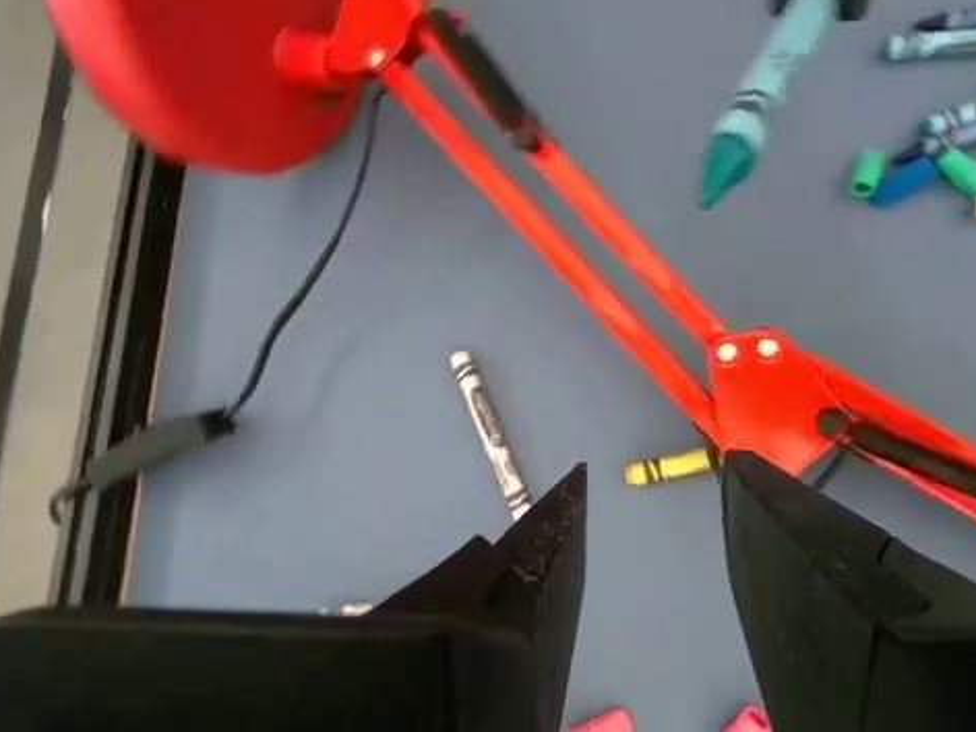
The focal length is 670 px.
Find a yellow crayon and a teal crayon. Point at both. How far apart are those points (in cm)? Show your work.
Yellow crayon: pixel (668, 466), depth ≈ 26.0 cm
Teal crayon: pixel (923, 46), depth ≈ 27.8 cm
Offset in the image plane ≈ 20.4 cm
Depth offset = 27.8 − 26.0 = 1.8 cm
Distance = √(offset in the image plane² + depth offset²) = √(20.4² + 1.8²) = 20.5 cm
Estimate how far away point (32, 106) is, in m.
1.636
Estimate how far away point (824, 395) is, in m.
0.225
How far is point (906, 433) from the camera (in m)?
0.218
